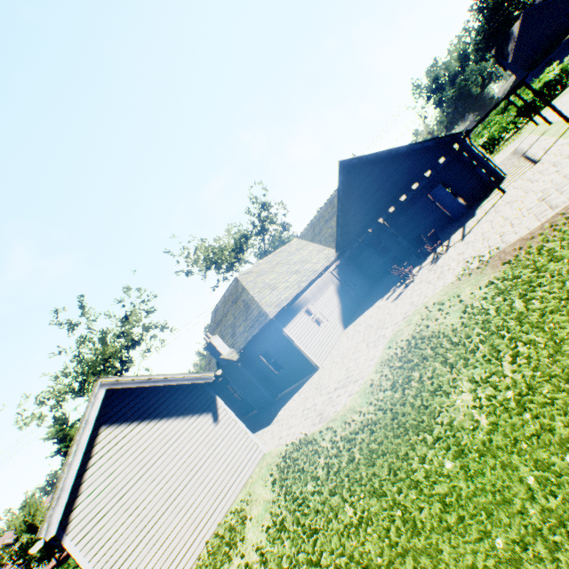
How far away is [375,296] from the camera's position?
1755 centimetres

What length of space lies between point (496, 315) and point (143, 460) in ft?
33.3

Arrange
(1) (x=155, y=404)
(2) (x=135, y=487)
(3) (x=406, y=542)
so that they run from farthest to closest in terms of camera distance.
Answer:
(1) (x=155, y=404) → (2) (x=135, y=487) → (3) (x=406, y=542)

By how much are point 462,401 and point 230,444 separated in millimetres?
8109

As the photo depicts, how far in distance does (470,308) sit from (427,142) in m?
13.0

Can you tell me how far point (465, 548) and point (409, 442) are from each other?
199cm

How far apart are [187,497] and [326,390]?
5534 millimetres

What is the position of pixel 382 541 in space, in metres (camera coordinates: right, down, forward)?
(1.32, 3.45, 3.82)

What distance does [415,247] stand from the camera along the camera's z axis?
19094mm

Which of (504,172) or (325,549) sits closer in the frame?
(325,549)

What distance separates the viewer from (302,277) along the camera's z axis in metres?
18.4

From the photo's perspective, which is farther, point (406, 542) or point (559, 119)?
point (559, 119)

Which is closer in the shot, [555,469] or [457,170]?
[555,469]

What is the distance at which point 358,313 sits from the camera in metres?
17.5

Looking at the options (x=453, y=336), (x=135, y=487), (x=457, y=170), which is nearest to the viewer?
(x=453, y=336)

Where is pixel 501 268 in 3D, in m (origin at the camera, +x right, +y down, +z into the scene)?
(5.71, -0.43, 7.47)

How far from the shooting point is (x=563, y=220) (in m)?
6.91

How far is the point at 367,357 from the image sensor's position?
10008 millimetres

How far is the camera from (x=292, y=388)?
15531 millimetres

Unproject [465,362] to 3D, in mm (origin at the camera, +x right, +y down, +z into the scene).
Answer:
(3453, 1485, 5430)

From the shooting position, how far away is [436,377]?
5.82 m

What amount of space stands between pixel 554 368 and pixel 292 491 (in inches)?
232

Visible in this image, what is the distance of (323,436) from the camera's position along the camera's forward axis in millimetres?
7816
